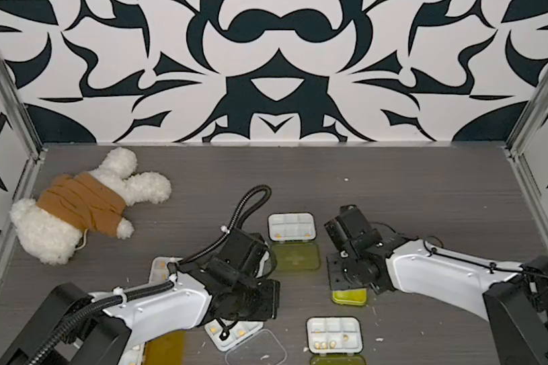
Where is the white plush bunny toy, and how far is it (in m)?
(51, 228), 0.976 m
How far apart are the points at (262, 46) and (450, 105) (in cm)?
47.2
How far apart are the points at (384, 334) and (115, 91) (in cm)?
76.2
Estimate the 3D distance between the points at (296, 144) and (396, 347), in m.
0.554
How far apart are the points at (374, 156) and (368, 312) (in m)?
0.444
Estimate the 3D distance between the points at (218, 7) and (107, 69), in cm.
29.0
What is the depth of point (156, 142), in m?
1.257
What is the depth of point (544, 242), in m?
1.100
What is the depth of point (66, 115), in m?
1.210
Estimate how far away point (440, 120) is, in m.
1.236
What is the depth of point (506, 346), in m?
0.520
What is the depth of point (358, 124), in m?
1.240
